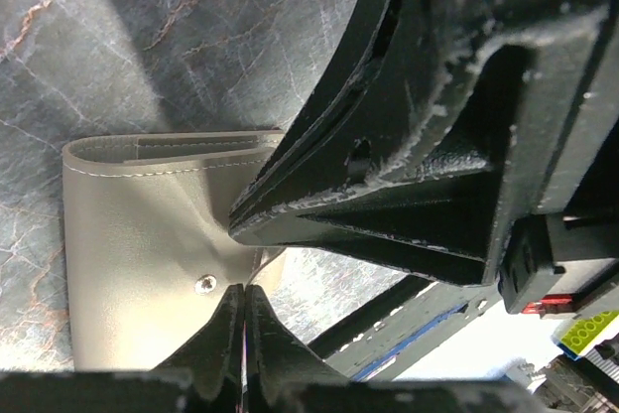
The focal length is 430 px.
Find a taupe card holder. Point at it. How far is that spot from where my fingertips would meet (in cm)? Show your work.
Where the fingertips would meet: pixel (245, 293), depth ≈ 14.9 cm
Taupe card holder: pixel (152, 184), depth ≈ 12.5 cm
Ahead = object depth − fingertip depth = 12.5 − 14.9 = -2.4 cm
Right of the fingertips ≈ -2.7 cm
Down from the fingertips ≈ -3.5 cm
Straight-line distance = √(ahead² + right² + down²) = √((-2.4)² + (-2.7)² + (-3.5)²) = 5.0 cm
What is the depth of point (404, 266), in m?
0.124
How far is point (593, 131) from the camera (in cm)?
5.0
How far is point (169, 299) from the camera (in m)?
0.157
